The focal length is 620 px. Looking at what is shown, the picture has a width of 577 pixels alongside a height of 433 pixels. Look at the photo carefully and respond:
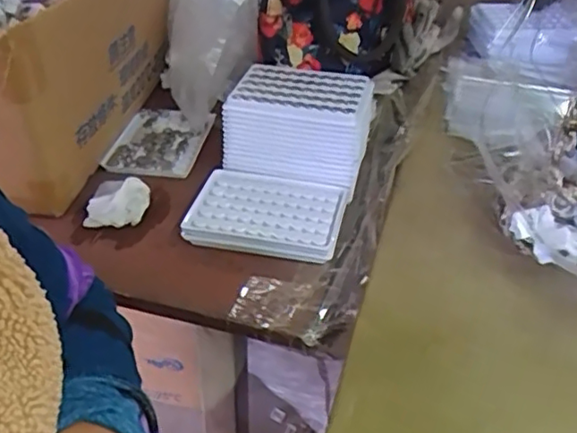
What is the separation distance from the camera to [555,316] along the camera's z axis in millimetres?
417

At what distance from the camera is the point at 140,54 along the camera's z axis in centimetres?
68.0

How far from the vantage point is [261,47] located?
2.116ft

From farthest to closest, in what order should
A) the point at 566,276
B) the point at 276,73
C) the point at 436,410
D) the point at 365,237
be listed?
the point at 276,73
the point at 365,237
the point at 566,276
the point at 436,410

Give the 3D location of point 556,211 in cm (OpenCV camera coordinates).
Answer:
(19.0, -0.3, 43.7)

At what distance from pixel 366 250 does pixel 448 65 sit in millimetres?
303

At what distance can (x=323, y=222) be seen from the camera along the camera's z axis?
0.53m

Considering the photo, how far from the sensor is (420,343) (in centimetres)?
39.9

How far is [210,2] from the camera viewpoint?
2.076ft

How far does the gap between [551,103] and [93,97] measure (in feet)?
1.51

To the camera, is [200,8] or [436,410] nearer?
[436,410]

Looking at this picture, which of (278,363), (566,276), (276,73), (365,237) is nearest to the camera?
(566,276)

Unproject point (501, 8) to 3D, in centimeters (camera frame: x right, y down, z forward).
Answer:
(24.3, -23.8, 70.7)

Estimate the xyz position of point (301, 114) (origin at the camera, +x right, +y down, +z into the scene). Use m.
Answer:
(0.012, -0.092, 0.556)

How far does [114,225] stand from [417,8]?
1.599ft

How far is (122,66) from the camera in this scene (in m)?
0.64

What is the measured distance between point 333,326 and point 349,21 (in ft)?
1.24

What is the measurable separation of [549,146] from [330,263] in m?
0.19

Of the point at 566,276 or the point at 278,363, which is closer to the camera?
the point at 566,276

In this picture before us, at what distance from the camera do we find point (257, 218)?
53.3 cm

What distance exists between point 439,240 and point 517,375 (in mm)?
127

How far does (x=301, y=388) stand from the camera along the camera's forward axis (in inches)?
43.95
